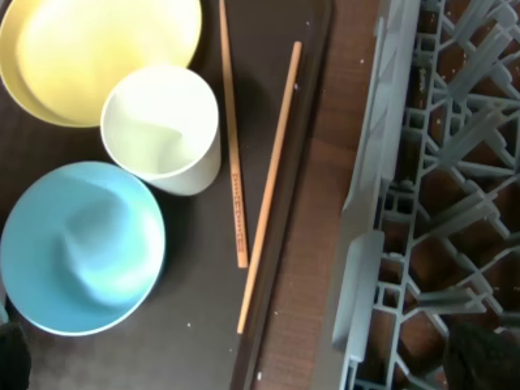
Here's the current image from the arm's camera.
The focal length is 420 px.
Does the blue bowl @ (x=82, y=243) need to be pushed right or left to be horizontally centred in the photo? Right.
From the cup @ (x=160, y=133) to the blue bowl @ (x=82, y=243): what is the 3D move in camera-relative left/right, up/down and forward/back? 6.2 centimetres left, 8.7 centimetres down and 0.3 centimetres back.
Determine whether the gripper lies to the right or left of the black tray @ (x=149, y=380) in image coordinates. Right.
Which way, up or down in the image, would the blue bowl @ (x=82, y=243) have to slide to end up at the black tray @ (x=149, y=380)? Down.
